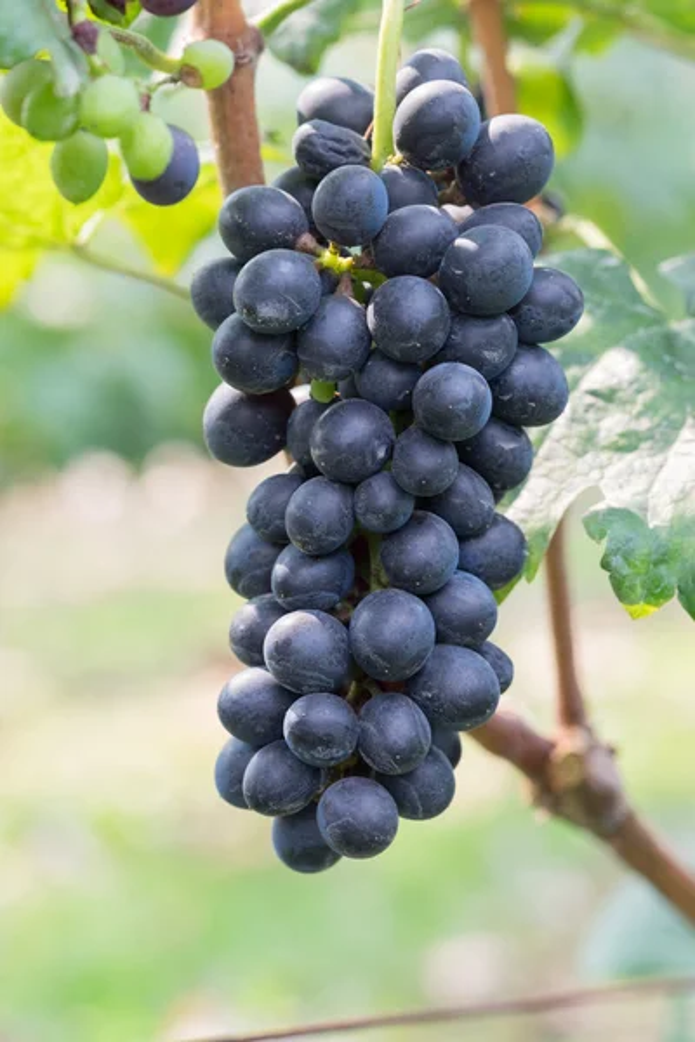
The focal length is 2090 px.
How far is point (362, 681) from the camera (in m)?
0.43
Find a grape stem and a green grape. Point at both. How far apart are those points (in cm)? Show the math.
Grape stem: pixel (146, 51), depth: about 42.8 cm
Green grape: pixel (79, 165), depth: about 42.0 cm
Offset in the image plane: about 2.8 cm
Depth offset = 42.8 - 42.0 = 0.8 cm
Straight-line distance = sqrt(offset in the image plane^2 + depth offset^2) = sqrt(2.8^2 + 0.8^2) = 2.9 cm
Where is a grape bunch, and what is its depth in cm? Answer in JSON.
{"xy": [379, 454], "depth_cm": 42.3}
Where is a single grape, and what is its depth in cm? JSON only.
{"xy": [506, 162], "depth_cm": 43.7}
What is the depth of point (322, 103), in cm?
45.4
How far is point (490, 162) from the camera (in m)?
0.44
